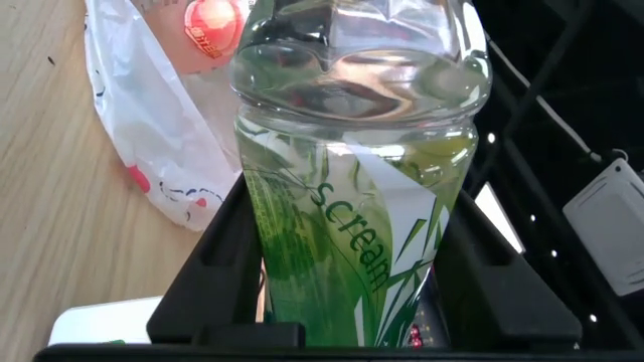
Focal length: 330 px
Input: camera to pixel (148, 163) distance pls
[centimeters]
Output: 21.3 centimeters
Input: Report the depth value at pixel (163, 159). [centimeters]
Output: 22.3 centimeters
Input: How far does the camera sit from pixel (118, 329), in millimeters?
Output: 155 millimeters
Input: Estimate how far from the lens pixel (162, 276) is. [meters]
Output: 0.217 meters
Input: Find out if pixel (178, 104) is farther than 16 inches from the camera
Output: no
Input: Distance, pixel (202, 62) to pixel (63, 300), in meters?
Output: 0.230 meters
